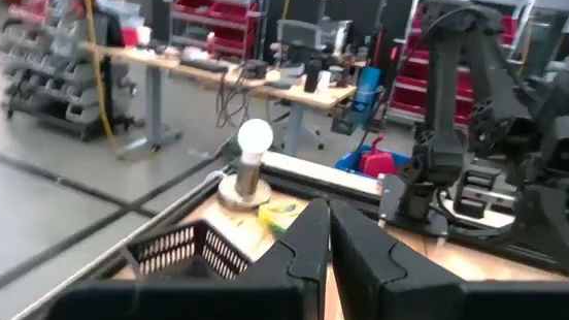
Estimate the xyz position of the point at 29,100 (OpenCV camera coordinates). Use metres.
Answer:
(-2.069, -0.482, 2.779)

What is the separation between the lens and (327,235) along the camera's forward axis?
8.4cm

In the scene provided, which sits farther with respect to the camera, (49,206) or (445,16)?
(49,206)

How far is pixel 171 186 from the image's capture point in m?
2.216

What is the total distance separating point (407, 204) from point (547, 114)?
289 millimetres

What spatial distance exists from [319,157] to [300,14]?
79.10 inches

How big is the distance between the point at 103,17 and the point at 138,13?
0.883 ft

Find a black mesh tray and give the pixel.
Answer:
(190, 249)

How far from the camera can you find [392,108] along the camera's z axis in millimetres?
4013

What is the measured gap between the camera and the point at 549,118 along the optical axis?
34.0 cm

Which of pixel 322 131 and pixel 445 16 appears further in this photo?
pixel 322 131

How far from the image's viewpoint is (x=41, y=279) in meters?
1.409

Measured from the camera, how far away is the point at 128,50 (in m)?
2.237

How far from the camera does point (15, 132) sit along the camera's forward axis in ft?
8.687

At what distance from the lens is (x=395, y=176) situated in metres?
0.748

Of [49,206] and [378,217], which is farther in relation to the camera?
[49,206]

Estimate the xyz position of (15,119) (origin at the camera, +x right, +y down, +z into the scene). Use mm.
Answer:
(-2245, -341, 2871)

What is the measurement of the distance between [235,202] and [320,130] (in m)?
2.910
